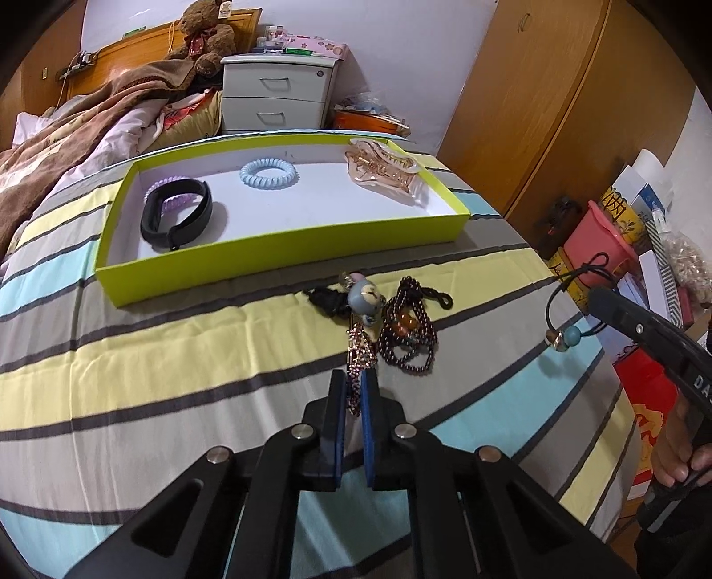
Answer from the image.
checking depth order, point (116, 303) or point (479, 199) nearer the camera?
(1) point (479, 199) (2) point (116, 303)
(2) point (116, 303)
Could you estimate how far point (210, 204) is from the camera?
(1) 168 millimetres (2) 260 millimetres
(1) 168 millimetres
What is the distance between the camera and point (555, 207)?
(1) 316 millimetres (2) 636 millimetres (3) 157 millimetres
(2) 636 millimetres
Which of these two is further from the camera: point (406, 135), point (321, 80)?
(1) point (406, 135) (2) point (321, 80)
(1) point (406, 135)
Distance from point (321, 80) to point (406, 135)?
(1) 174 millimetres (2) 357 millimetres (3) 512 millimetres (4) 249 millimetres
(3) 512 millimetres
what's the real distance point (116, 303) to point (479, 378)
(1) 95 millimetres (2) 234 millimetres (3) 149 millimetres
(2) 234 millimetres
Estimate the distance between the camera and point (479, 378).
(1) 158 millimetres (2) 50 millimetres (3) 88 millimetres (4) 281 millimetres
(1) 158 millimetres
How far is point (479, 199) to point (555, 207)?
(1) 307 millimetres (2) 589 millimetres
(2) 589 millimetres
